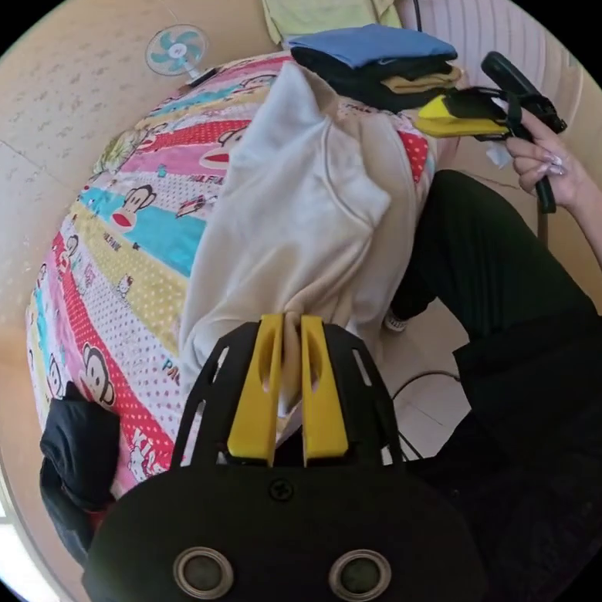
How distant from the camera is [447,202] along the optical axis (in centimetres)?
31.4

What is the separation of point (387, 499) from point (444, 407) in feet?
3.022

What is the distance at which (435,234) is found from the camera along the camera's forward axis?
332 millimetres

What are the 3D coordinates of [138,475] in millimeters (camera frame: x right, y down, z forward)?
(-296, 311, 243)

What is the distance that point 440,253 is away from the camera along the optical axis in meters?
0.332

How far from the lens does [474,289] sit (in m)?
0.284

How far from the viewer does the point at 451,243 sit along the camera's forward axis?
0.311m

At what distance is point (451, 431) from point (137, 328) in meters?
1.064

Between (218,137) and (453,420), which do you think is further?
(453,420)

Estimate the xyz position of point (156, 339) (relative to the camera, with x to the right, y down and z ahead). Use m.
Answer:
(-0.246, 0.062, 0.317)

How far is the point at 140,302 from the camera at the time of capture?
35.7 centimetres

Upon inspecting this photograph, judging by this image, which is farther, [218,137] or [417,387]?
[417,387]

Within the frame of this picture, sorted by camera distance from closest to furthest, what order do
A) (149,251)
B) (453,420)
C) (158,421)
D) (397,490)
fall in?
(397,490), (158,421), (149,251), (453,420)

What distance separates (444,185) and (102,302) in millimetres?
787

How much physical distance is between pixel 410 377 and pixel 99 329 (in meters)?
1.014

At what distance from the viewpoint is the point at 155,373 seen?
0.967 ft

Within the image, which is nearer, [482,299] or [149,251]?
[482,299]

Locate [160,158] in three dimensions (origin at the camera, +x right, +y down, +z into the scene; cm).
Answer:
(-47.4, -50.5, 56.9)

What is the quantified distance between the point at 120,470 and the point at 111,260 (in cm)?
51.8

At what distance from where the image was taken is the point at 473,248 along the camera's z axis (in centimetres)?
27.9

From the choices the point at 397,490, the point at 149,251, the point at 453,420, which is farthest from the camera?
the point at 453,420

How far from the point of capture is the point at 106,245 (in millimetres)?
485

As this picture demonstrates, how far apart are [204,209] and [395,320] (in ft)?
2.285
